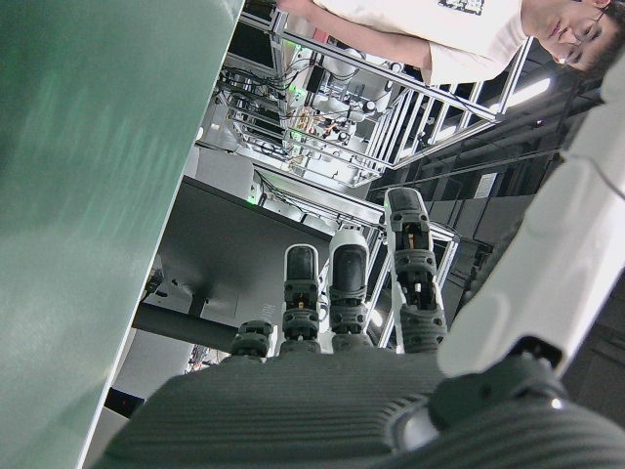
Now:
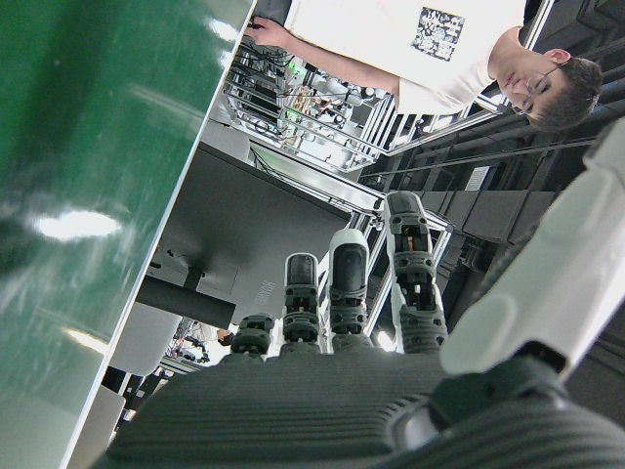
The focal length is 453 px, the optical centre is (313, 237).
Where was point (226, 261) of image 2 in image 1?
[227, 287]
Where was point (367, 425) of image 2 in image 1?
on the gripper
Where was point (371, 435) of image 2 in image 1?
on the gripper
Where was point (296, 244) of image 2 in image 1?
hidden
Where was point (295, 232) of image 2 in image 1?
hidden
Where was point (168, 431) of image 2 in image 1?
on the gripper
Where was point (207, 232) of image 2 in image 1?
[207, 261]
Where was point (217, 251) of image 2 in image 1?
[218, 278]
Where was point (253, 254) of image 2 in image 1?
[251, 279]
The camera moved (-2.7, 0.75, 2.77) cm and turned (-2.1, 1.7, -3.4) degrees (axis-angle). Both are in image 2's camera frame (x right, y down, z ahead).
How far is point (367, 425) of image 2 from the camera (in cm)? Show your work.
Same point in image 1: it moves with the camera, so can't triangulate
Depth by eye ≈ 7.2 cm
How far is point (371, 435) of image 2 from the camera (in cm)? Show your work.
Same point in image 1: it moves with the camera, so can't triangulate
Depth by eye ≈ 6.9 cm
